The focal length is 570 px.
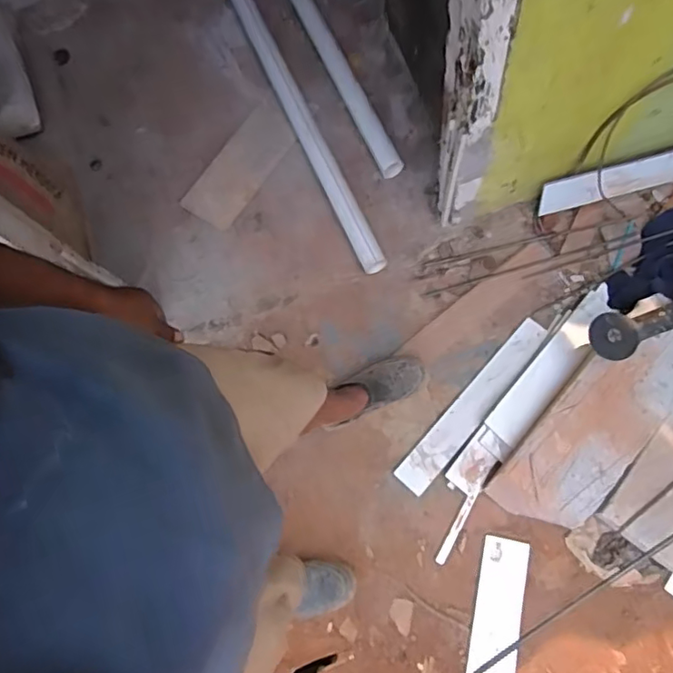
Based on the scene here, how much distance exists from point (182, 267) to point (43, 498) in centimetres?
130.1

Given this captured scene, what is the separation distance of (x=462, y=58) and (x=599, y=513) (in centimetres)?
93.4

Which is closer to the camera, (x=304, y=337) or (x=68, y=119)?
(x=304, y=337)

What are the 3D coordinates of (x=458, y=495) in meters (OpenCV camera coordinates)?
(0.275, 0.354, 1.264)

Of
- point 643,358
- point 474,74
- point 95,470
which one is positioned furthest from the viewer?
point 643,358

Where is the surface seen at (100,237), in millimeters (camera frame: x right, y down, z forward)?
(-610, -260, 1552)

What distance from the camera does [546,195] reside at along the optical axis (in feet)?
4.429

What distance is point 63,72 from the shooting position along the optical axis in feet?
5.580

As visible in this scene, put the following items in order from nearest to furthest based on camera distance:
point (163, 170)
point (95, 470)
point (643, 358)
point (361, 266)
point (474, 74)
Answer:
point (95, 470), point (474, 74), point (643, 358), point (361, 266), point (163, 170)

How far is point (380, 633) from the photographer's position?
120.5 cm

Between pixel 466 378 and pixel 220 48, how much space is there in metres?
1.169

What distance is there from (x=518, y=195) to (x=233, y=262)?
728mm

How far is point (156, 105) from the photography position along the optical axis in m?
1.667

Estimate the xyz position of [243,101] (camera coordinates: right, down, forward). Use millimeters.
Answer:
(-249, -649, 1606)

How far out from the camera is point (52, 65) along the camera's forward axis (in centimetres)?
170.4

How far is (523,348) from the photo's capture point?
51.89 inches

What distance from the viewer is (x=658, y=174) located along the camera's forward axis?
1.367 metres

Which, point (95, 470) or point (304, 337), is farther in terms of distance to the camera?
point (304, 337)

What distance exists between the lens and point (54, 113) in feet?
5.407

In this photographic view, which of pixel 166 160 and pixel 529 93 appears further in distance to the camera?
pixel 166 160

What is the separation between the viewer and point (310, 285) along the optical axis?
1.430m

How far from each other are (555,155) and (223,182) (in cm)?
84.8

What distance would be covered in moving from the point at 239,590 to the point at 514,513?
36.57 inches
